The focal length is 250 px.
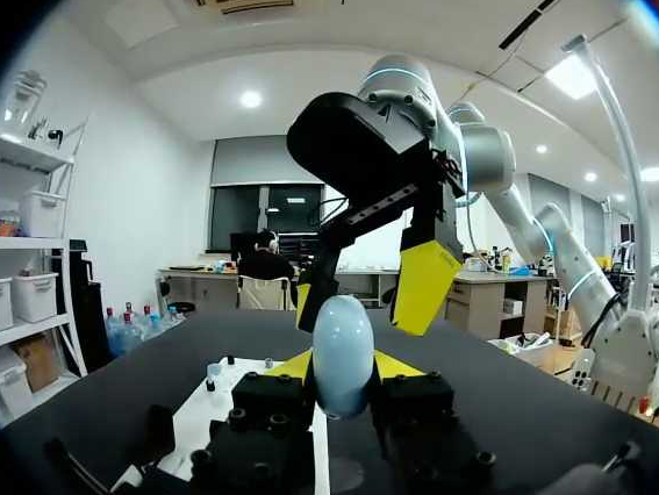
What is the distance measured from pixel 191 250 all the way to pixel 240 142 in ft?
5.298

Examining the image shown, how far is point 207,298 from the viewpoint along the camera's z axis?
106.55 inches

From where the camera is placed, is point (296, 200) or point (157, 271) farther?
point (296, 200)

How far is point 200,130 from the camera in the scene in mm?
2602

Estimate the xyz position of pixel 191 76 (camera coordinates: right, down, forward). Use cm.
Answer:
(-127.2, -157.2, 154.9)

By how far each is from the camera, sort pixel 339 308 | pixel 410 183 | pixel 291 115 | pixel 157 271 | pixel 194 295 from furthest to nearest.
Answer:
pixel 194 295, pixel 291 115, pixel 157 271, pixel 410 183, pixel 339 308

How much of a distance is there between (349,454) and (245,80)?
98.81 inches

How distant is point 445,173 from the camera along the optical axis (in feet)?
0.399

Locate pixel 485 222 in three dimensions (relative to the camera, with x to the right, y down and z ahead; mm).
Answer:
(2056, -359, 2769)

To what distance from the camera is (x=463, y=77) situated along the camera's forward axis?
1.496 meters

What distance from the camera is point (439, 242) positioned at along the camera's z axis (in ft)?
0.318

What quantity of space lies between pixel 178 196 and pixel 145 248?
866 millimetres

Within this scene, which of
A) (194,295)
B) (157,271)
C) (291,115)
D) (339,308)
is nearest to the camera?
(339,308)

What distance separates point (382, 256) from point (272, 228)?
4.663ft

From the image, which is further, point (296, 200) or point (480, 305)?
point (296, 200)

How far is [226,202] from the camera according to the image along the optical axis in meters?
3.097

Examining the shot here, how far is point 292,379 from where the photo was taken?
3.23 inches

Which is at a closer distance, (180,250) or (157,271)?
(157,271)

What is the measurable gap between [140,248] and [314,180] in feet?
7.206

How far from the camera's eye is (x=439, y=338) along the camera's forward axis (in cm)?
43.5

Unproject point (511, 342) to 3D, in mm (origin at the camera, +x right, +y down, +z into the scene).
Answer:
(1355, 691, 1347)

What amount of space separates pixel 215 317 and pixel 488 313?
182.6 cm

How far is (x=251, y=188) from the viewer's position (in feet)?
10.195
